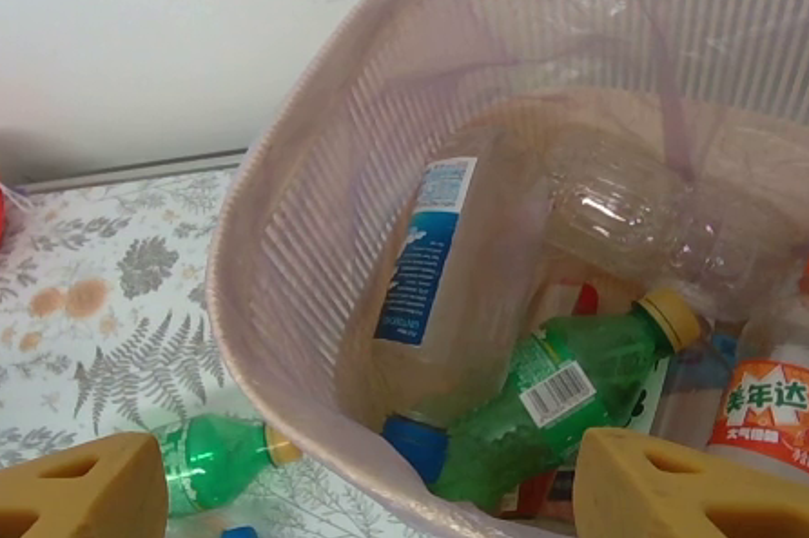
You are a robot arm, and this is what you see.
**Question:** Copying the photo's arrangement of the green bottle seen at (575, 379) and the orange-label bottle seen at (793, 415) onto a shelf, which side would the green bottle seen at (575, 379) occupy, left or right?
**Answer:** left

**Question:** Horizontally speaking, is the green bottle seen at (575, 379) between the orange-label bottle seen at (793, 415) and the right edge of the image?
**Answer:** no

